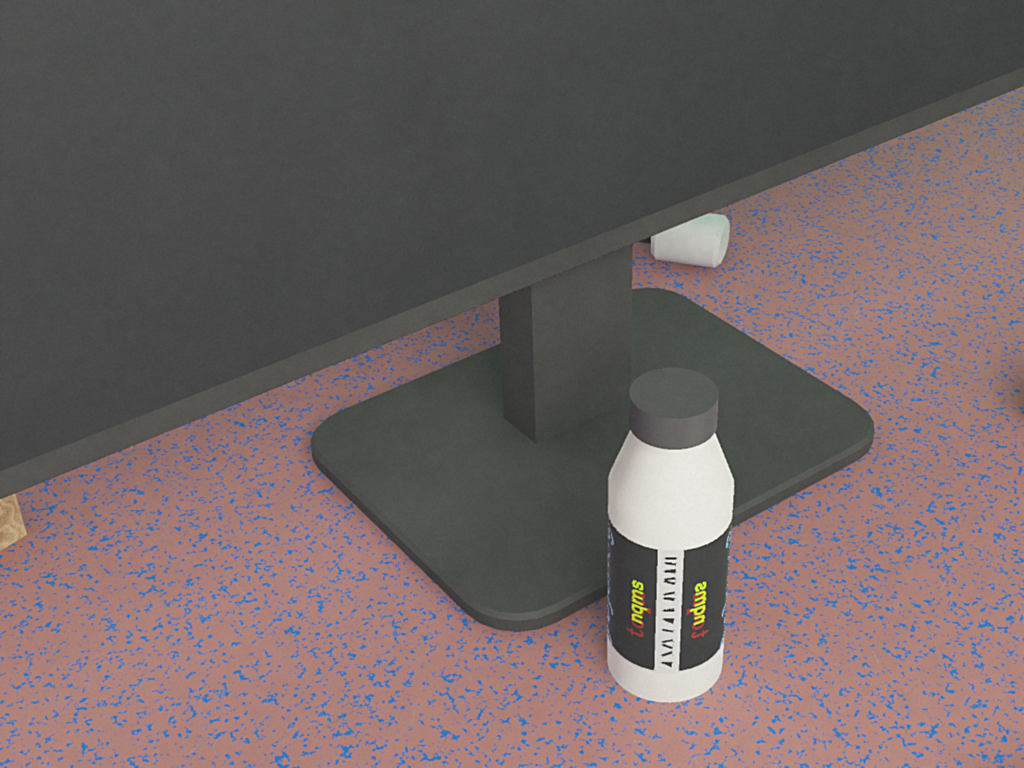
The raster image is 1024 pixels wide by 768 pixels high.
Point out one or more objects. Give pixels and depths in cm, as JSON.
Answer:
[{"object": "monitor", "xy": [422, 203], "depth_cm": 56.7}, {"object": "bottle", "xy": [669, 540], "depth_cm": 52.0}]

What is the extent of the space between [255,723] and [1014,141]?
61.8cm

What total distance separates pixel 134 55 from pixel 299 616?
0.794 feet

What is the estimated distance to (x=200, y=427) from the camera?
718 millimetres

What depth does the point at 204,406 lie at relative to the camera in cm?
55.0

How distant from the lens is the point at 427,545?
62.7 cm

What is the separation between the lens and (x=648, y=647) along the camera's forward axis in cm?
55.1

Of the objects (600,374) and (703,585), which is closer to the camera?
(703,585)

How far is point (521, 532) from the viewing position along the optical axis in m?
0.632

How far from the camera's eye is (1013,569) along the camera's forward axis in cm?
61.8

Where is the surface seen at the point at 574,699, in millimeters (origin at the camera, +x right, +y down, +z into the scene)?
(23, 118, 568)

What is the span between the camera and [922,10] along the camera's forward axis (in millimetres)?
689

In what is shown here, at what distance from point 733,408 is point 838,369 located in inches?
2.86

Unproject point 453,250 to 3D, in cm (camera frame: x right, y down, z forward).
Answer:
(-2.3, -5.2, 58.6)

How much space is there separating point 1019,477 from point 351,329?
0.306 m

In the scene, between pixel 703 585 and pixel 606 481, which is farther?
pixel 606 481

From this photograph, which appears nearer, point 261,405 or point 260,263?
point 260,263

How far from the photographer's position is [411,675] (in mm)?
581
